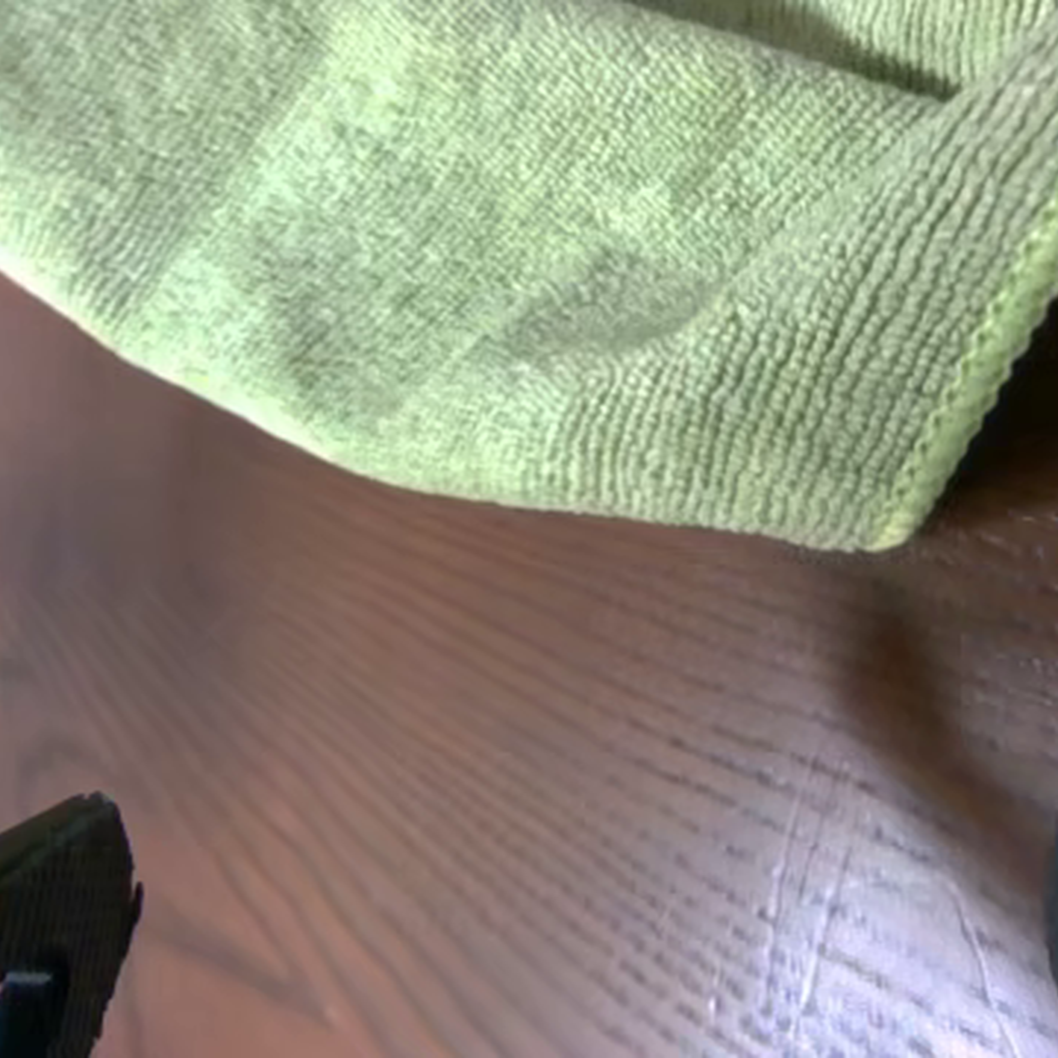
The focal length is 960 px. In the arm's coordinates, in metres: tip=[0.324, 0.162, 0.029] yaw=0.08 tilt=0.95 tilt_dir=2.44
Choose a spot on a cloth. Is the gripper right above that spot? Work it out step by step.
Cloth: pixel (595, 254)
Where the gripper would land: (801, 835)
Error right in the picture ~ -0.019 m
Error up in the picture ~ 0.081 m
Picture right, in the arm's axes = (cos(yaw), sin(yaw)) = (cos(0.08), sin(0.08)) = (0.997, 0.080)
Picture up, in the arm's axes = (-sin(yaw), cos(yaw)) = (-0.080, 0.997)
Move = error right * picture right + error up * picture up = -0.019 * (0.997, 0.080) + 0.081 * (-0.080, 0.997) = (-0.025, 0.079) m
Goal = tip + move = (0.324, 0.162) + (-0.025, 0.079) = (0.299, 0.241) m
Length of the move = sqrt((-0.025)**2 + 0.079**2) = 0.083 m
Lined up (within 0.02 m)? 0.083 >= 0.02, so no
